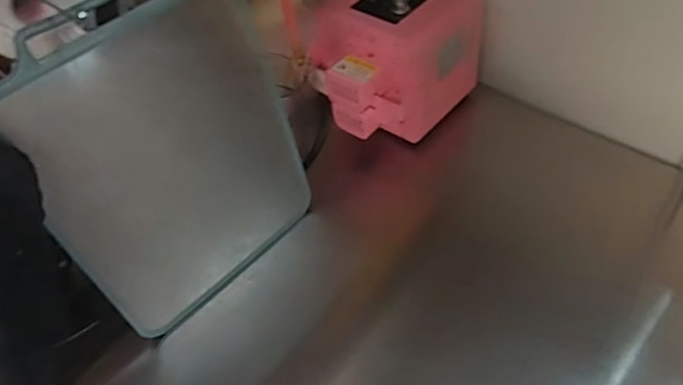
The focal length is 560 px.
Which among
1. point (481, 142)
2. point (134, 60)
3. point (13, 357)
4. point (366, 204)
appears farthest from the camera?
point (481, 142)

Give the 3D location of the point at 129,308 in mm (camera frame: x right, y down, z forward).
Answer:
(-245, 135, 655)

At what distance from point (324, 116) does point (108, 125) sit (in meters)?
0.421

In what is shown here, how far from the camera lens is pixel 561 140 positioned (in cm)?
109.8

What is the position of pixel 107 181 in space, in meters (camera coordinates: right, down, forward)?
(-0.241, -0.010, 0.591)

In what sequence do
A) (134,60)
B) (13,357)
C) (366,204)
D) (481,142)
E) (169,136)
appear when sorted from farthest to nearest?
1. (481,142)
2. (366,204)
3. (169,136)
4. (134,60)
5. (13,357)

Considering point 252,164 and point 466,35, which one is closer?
point 252,164

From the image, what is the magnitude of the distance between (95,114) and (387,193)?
489mm

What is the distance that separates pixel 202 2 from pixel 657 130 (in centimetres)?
76.0

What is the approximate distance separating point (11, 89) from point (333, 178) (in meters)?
0.495

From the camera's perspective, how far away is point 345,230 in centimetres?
94.6

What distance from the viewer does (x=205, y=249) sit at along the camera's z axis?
28.25 inches

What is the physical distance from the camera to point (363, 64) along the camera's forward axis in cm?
80.6

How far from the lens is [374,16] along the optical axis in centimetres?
79.8

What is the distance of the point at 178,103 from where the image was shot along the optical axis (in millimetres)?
625

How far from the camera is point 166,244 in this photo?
673 mm

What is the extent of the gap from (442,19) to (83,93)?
49.1 centimetres

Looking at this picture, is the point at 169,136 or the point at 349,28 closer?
the point at 169,136

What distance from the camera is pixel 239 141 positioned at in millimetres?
704

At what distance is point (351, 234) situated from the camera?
95.4 centimetres

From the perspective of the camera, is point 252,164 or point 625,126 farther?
point 625,126

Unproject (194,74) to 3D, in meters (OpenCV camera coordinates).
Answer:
(-0.160, -0.128, 0.625)

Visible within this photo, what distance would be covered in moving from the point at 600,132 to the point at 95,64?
0.857m
